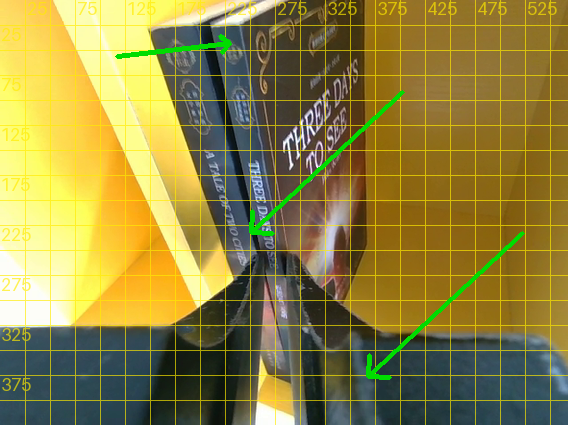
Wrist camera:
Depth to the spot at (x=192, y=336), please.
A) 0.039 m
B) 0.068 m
B)

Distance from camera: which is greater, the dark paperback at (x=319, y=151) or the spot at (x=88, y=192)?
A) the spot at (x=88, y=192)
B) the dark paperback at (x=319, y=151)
A)

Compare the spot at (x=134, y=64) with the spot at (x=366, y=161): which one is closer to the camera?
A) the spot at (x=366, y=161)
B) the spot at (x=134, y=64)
B)

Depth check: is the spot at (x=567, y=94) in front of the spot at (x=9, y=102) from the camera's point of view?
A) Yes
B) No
A)

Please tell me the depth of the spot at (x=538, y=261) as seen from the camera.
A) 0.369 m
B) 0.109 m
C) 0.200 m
C)

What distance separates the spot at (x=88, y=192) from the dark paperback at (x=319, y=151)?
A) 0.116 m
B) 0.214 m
B)

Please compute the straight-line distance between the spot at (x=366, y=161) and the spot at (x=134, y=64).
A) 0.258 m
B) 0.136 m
A)

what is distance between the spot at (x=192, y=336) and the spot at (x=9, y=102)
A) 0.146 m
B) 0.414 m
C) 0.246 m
C)

